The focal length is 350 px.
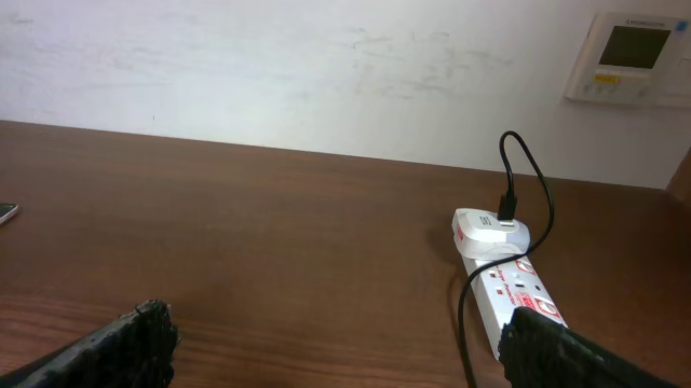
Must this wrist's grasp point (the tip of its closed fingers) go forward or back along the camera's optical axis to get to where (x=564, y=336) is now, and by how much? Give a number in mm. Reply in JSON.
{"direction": "back", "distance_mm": 22}

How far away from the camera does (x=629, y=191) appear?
0.608m

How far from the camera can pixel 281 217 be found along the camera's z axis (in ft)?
1.446

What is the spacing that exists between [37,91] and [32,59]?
0.054 metres

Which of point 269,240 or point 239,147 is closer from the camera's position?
point 269,240

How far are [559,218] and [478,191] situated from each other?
11.7 cm

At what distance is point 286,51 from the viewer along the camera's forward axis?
0.552 metres

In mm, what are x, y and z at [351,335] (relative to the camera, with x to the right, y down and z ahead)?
(8, 121, 294)

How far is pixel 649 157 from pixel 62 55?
39.75 inches

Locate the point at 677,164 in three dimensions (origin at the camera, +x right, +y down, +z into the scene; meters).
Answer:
(0.583, -0.049, 0.604)

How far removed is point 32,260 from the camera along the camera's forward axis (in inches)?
13.32

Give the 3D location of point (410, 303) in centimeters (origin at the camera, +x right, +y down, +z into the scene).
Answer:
(6.5, 10.5, 33.2)

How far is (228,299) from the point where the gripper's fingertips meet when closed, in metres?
0.252

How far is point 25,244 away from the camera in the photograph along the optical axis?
1.173 ft

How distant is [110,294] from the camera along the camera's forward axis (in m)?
0.309

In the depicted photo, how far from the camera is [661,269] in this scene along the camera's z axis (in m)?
0.415

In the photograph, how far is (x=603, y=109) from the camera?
566 millimetres

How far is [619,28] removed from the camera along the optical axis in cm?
49.7

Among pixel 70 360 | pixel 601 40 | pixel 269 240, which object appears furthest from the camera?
pixel 601 40

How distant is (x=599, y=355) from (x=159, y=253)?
1.251ft

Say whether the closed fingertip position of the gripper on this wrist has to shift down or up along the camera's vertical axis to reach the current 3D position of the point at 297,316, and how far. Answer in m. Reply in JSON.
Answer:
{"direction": "down", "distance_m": 0.074}

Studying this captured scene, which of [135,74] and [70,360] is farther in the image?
[135,74]

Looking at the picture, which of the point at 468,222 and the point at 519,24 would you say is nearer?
the point at 468,222

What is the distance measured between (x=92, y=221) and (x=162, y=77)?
29.1 cm

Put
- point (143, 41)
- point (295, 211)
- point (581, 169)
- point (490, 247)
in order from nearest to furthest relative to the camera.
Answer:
point (490, 247)
point (295, 211)
point (143, 41)
point (581, 169)

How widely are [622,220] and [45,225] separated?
2.477 ft

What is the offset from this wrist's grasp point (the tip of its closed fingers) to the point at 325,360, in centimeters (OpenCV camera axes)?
(-1.3, 9.6, 17.7)
